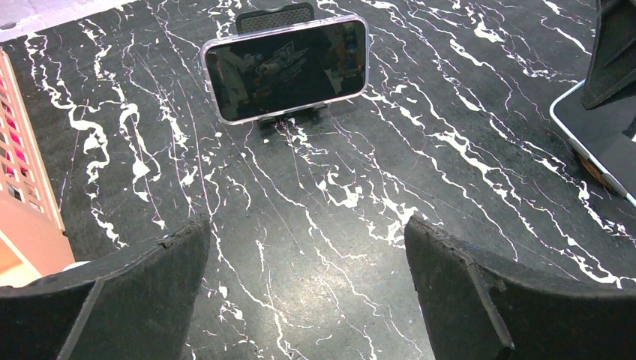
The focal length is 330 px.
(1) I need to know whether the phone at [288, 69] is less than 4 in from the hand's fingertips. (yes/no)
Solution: No
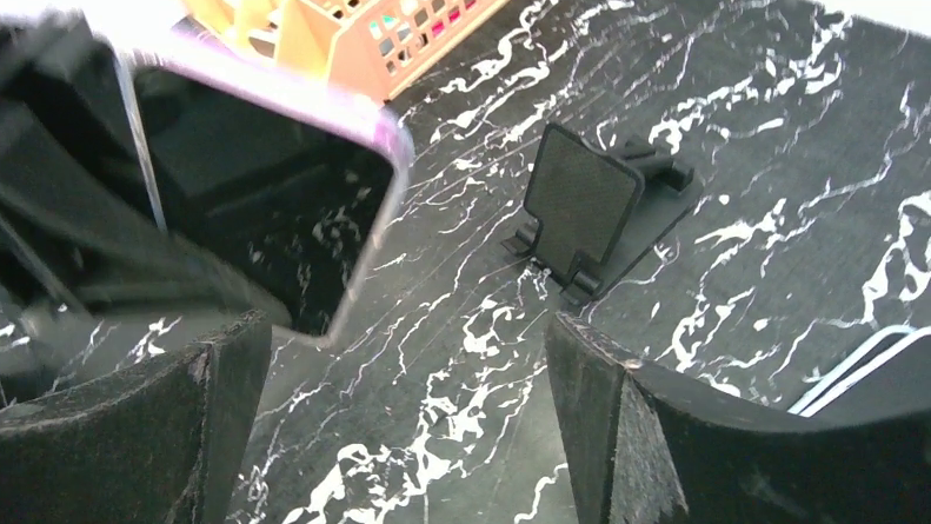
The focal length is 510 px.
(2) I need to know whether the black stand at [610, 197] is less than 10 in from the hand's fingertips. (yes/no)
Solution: Yes
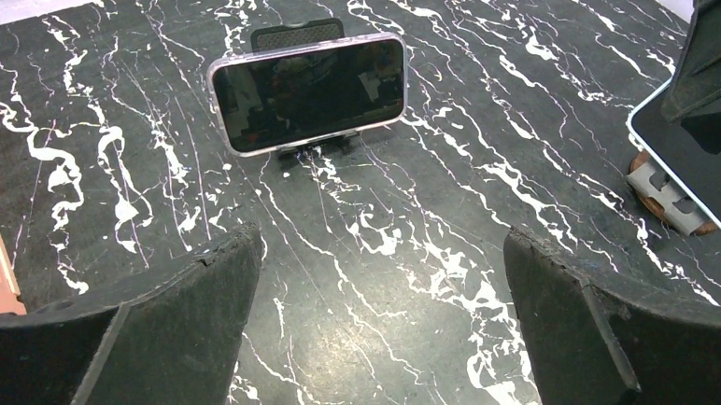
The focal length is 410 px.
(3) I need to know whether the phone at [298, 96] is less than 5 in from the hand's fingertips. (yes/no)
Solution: No
